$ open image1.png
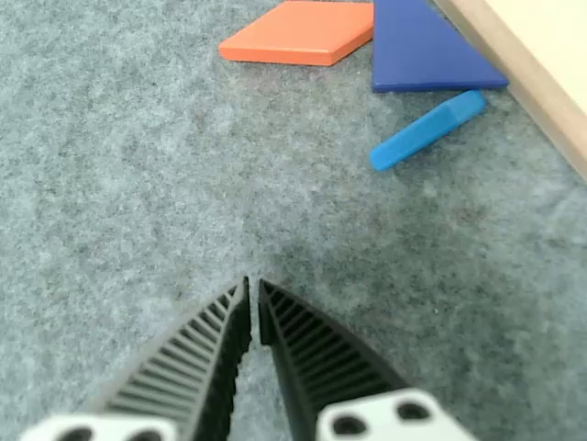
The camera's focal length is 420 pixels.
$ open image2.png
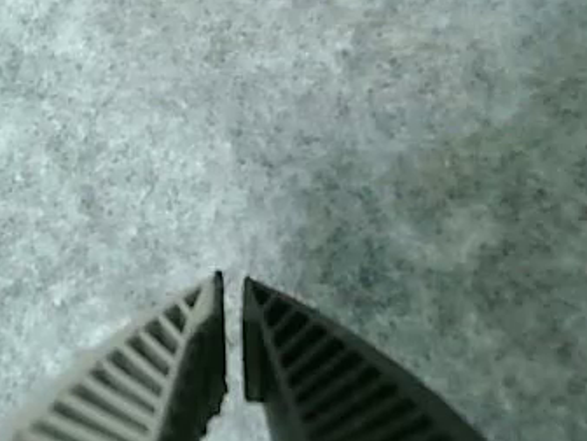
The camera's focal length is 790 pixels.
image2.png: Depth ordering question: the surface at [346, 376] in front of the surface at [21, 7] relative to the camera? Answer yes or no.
yes
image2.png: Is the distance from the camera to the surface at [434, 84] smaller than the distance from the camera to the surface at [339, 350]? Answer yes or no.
no
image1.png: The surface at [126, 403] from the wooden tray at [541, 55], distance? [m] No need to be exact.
0.15 meters
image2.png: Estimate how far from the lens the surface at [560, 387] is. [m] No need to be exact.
0.12 meters
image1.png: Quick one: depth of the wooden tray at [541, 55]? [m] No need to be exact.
0.13 meters
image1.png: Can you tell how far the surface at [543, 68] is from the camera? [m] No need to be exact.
0.13 meters
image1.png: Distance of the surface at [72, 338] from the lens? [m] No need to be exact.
0.14 meters
